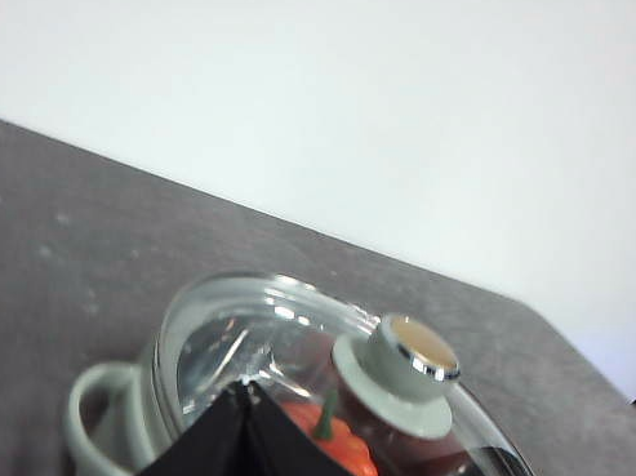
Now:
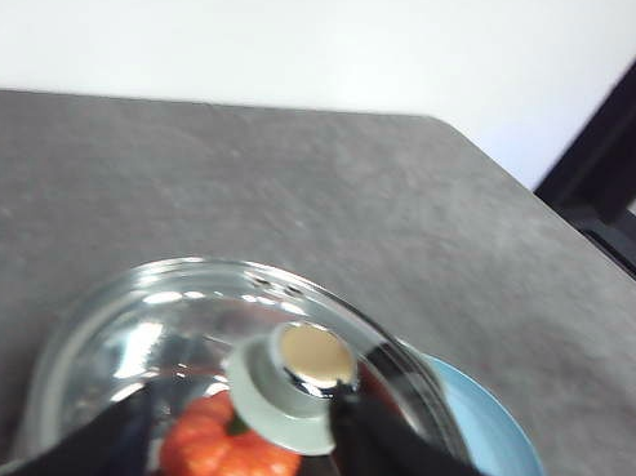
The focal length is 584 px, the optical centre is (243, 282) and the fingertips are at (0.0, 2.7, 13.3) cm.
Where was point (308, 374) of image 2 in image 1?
[419, 352]
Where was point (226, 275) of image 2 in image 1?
[332, 312]
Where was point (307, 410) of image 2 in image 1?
[411, 393]
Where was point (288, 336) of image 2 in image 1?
[401, 328]
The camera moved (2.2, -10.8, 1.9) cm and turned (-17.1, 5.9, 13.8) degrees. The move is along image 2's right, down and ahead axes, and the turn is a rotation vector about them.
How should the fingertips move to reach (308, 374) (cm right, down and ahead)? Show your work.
Same point in image 1: (419, 352)
Lens distortion: small
With the camera's turn undone = (419, 352) rotated by (17.1, -5.9, -13.8) degrees = (348, 141)
Shift in y = 141 - 374 = -233 px
Pixels from centre = 141 - 282 = -141 px
Depth = (focal length * move down - pixels from centre * move ahead) / shift = (584 * (-10.8) - (-141) * 1.9) / (-233) = (-6307.2 - (-267.9)) / (-233) = -6039.3 / (-233) = 25.9 cm
Right of the camera = (x - centre x) * depth / focal length = (308 - 243) * 25.9 / 584 = 2.9 cm
Down from the camera = (y - centre y) * depth / focal length = (374 - 282) * 25.9 / 584 = 4.1 cm
Offset = (right, down, depth) - fingertips = (2.9, 4.1, 25.9) - (0.0, 2.7, 13.3) = (2.9, 1.4, 12.6) cm
Between the fingers? no
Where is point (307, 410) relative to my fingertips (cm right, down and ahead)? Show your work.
Same point in image 1: (411, 393)
Lens distortion: small
With the camera's turn undone = (411, 393) rotated by (17.1, -5.9, -13.8) degrees = (348, 183)
Shift in y = 183 - 410 = -227 px
Pixels from centre = 183 - 282 = -99 px
Depth = (focal length * move down - pixels from centre * move ahead) / shift = (584 * (-10.8) - (-99) * 1.9) / (-227) = (-6307.2 - (-188.1)) / (-227) = -6119.1 / (-227) = 27.0 cm
Right of the camera = (x - centre x) * depth / focal length = (307 - 243) * 27.0 / 584 = 3.0 cm
Down from the camera = (y - centre y) * depth / focal length = (410 - 282) * 27.0 / 584 = 5.9 cm
Offset = (right, down, depth) - fingertips = (3.0, 5.9, 27.0) - (0.0, 2.7, 13.3) = (3.0, 3.2, 13.7) cm
Between the fingers? no
